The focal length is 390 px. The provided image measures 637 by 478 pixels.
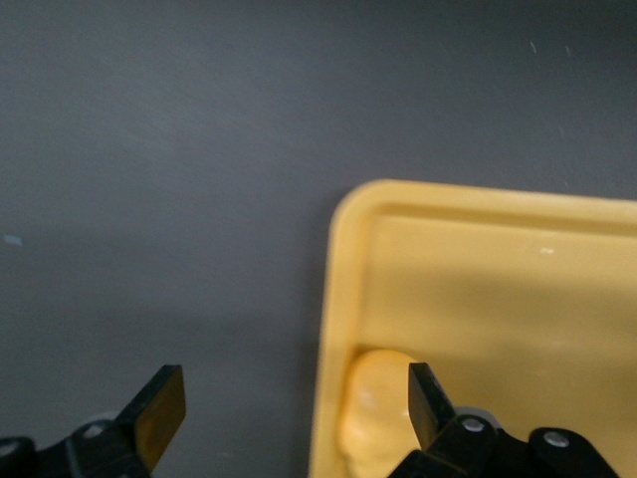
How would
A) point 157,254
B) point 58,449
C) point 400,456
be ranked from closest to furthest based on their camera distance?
1. point 58,449
2. point 400,456
3. point 157,254

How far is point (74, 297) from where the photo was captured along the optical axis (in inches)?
11.85

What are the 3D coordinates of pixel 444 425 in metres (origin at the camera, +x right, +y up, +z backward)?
(0.036, -0.054, -0.113)

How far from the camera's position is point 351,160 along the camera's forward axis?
0.277 m

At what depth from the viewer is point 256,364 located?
30.1 cm

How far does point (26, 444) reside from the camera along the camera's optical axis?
0.099 m

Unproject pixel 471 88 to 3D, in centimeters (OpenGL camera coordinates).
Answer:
(10.4, 10.8, -26.7)

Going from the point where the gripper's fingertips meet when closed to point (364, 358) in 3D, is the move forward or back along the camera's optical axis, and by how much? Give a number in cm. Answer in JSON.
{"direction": "forward", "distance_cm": 11.1}

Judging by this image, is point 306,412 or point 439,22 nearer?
point 439,22

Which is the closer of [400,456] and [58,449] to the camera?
[58,449]

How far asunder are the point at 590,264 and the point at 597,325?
0.150 ft

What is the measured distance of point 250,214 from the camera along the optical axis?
28.6cm

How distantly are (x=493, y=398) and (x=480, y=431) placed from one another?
219 mm

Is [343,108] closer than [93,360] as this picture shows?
Yes

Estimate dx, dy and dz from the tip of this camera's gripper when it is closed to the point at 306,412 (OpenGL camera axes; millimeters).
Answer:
(-2, -72, -140)

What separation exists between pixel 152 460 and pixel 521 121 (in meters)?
0.287

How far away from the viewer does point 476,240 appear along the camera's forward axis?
27.7 cm

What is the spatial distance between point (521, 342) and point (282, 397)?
0.186 meters

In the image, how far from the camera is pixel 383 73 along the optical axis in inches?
10.59

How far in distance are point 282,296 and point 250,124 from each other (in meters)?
0.128

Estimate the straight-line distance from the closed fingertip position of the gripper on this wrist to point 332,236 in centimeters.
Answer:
11.8

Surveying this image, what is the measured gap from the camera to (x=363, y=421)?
0.256 meters

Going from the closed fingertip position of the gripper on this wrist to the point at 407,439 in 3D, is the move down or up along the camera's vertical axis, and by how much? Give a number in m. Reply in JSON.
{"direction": "down", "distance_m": 0.067}

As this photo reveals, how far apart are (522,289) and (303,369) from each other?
0.571ft

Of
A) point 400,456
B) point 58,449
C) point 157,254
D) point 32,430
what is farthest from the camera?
point 32,430

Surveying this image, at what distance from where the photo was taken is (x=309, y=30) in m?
0.268

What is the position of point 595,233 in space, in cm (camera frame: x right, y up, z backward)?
(19.4, 0.7, -27.1)
